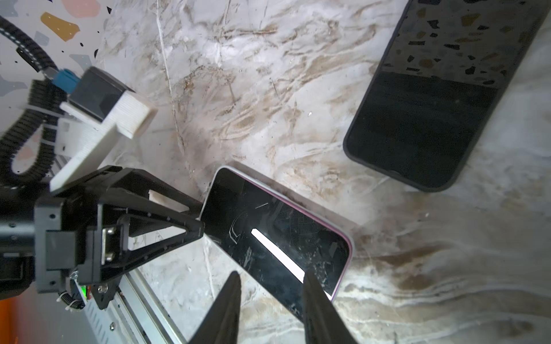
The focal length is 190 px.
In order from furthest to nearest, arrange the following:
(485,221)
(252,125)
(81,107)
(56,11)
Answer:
(56,11)
(252,125)
(81,107)
(485,221)

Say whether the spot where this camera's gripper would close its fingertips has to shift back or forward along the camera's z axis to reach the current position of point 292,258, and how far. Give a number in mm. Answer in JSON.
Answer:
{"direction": "forward", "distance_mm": 65}

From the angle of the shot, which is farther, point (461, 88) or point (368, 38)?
point (368, 38)

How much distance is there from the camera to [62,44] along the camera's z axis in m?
0.420

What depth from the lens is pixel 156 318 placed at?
0.791 feet

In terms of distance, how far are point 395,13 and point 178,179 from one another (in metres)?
0.272

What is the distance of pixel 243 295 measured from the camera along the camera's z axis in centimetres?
18.8

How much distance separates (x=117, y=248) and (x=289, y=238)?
5.42 inches

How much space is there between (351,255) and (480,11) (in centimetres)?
17.2

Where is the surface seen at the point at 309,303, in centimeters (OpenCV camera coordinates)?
(1.5, 4.9, 7.6)

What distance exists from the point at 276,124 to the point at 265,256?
0.117 meters

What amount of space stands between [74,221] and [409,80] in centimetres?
25.2

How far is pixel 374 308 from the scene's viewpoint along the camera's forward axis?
0.139 m

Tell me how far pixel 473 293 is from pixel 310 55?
0.206 metres

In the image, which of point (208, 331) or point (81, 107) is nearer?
point (208, 331)

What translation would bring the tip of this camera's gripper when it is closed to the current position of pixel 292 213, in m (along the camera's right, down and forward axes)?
(0.018, -0.016, 0.070)

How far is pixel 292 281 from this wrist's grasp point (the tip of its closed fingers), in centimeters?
7.4

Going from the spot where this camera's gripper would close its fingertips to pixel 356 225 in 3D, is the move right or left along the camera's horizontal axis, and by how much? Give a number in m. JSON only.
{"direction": "right", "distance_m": 0.067}

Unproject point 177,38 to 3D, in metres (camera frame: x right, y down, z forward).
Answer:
(-0.141, -0.185, 0.287)

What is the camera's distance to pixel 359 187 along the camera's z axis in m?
0.153

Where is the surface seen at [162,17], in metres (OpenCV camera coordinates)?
(-0.178, -0.232, 0.312)

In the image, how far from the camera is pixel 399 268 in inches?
5.35

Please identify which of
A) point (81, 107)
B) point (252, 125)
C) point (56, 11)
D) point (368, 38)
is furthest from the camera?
point (56, 11)

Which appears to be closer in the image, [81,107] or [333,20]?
[81,107]

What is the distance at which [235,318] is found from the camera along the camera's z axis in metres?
0.081

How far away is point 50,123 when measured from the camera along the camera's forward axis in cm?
14.4

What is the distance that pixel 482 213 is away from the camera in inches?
4.73
